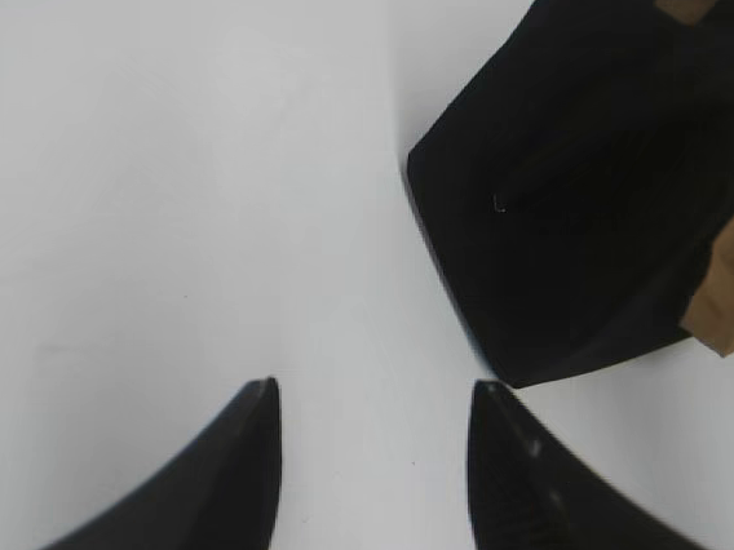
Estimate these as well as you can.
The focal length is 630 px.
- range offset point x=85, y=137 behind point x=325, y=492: 1.8 in
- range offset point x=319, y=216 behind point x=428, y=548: 2.0 in
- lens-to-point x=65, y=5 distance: 14.3 in
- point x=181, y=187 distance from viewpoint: 13.1 in
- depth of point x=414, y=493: 11.6 in
